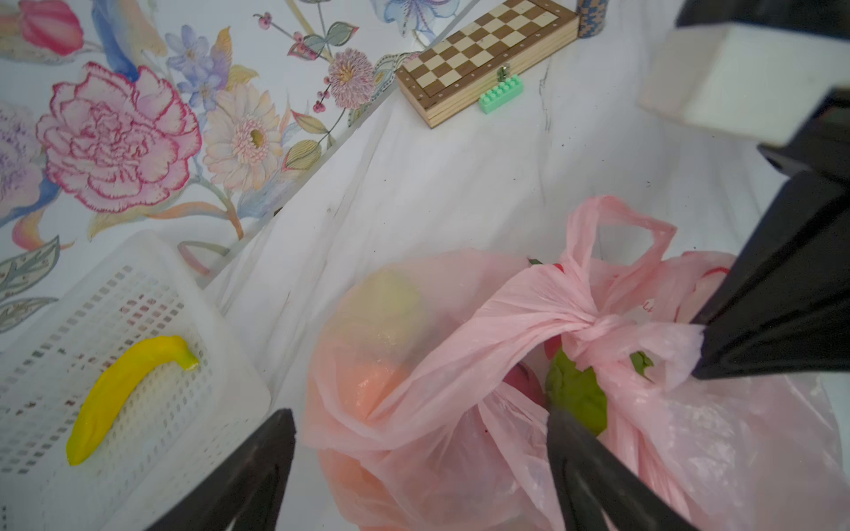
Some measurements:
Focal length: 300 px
Question: If a tool sweeps the yellow banana at pixel (124, 390) leftward in the camera image, does the yellow banana at pixel (124, 390) get closer to the knot at pixel (594, 327)?
[A] no [B] yes
Answer: A

Question: Suppose a cable pulls the knot at pixel (594, 327) and the yellow banana at pixel (124, 390) toward the lens at the same speed. Does the knot at pixel (594, 327) arrive first?
[A] no [B] yes
Answer: B

Question: From the camera's view, to catch the yellow banana at pixel (124, 390) before it topples sideways into the knot at pixel (594, 327), put the support on its right or left side?
[A] left [B] right
Answer: B

Question: Suppose someone insists the knot at pixel (594, 327) is not closer to the camera than the yellow banana at pixel (124, 390). Are they wrong or right?
[A] wrong [B] right
Answer: A

